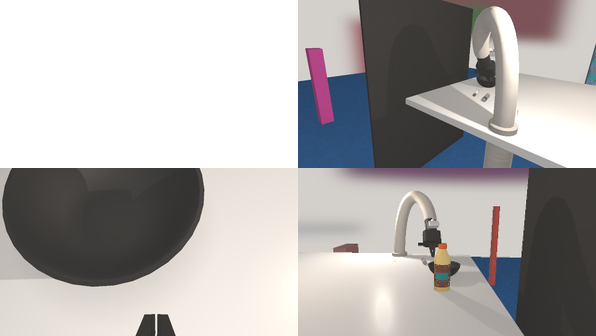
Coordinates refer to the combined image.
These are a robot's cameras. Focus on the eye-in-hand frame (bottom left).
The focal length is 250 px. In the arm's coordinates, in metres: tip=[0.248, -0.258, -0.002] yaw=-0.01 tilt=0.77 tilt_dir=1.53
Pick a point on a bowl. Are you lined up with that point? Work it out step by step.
Bowl: pixel (101, 220)
Spot straight below the gripper: (155, 329)
Offset right in the picture ≈ -0.046 m
Offset up in the picture ≈ 0.088 m
Picture right, in the arm's axes = (cos(yaw), sin(yaw)) = (cos(-0.01), sin(-0.01)) = (1.000, -0.010)
Picture up, in the arm's axes = (-sin(yaw), cos(yaw)) = (0.010, 1.000)
Move = offset right * picture right + offset up * picture up = -0.046 * (1.000, -0.010) + 0.088 * (0.010, 1.000) = (-0.045, 0.088) m
New position = tip + move = (0.248, -0.258) + (-0.045, 0.088) = (0.203, -0.170) m
Distance to move = sqrt((-0.045)^2 + 0.088^2) = 0.099 m
Lined up (within 0.02 m)? 0.099 >= 0.02, so no
